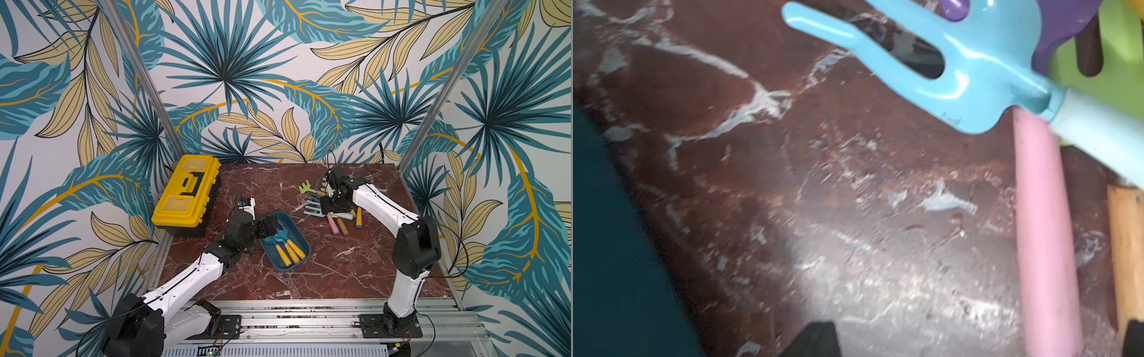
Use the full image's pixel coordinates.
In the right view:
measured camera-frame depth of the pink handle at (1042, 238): 0.17 meters
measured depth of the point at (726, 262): 0.25 meters
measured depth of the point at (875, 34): 0.19 meters
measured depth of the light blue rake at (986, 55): 0.15 meters
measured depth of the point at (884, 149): 0.21 meters
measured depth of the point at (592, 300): 0.21 meters
